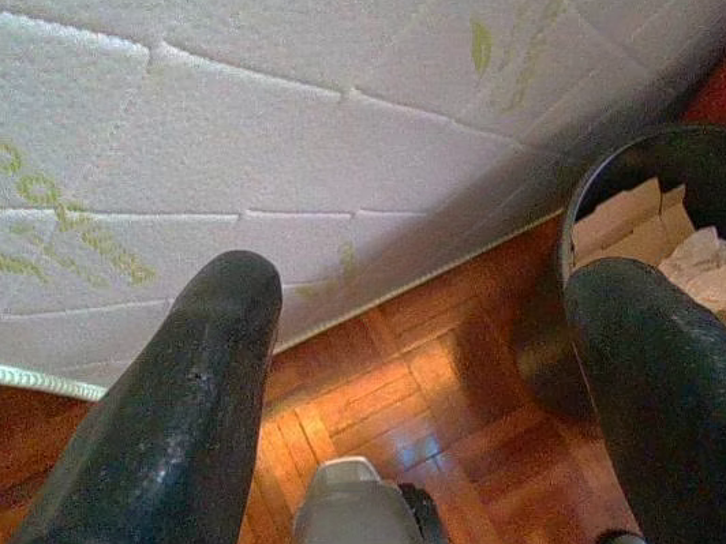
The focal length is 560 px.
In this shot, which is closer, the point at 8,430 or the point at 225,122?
the point at 225,122

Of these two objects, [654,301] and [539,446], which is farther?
[539,446]

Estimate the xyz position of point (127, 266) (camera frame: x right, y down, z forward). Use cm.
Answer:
(-14.7, -0.4, 35.0)

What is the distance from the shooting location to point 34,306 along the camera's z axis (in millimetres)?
349

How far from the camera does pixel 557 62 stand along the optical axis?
14.02 inches

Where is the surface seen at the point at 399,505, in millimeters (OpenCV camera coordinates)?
(18, 115, 275)

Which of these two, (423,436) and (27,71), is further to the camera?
(423,436)

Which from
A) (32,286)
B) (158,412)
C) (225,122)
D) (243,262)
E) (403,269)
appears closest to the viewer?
(158,412)

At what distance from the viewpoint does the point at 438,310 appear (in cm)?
69.7

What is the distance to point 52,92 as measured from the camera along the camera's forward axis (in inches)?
8.26

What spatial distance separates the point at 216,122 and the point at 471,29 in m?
0.140

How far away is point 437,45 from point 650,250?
1.201ft

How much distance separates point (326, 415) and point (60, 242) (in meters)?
0.419

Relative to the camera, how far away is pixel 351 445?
647mm

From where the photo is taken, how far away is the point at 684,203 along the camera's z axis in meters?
0.527

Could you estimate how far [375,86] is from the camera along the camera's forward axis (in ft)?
0.950

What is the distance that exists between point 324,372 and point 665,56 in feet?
1.570

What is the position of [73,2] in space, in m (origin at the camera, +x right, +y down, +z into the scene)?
(-0.095, -0.089, 0.181)

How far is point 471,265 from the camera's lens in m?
0.713

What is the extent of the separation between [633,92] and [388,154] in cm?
24.9

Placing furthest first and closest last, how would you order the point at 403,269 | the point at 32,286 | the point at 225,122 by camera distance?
the point at 403,269 > the point at 32,286 > the point at 225,122

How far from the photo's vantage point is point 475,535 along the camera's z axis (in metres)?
0.621

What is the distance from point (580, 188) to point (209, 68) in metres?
0.317
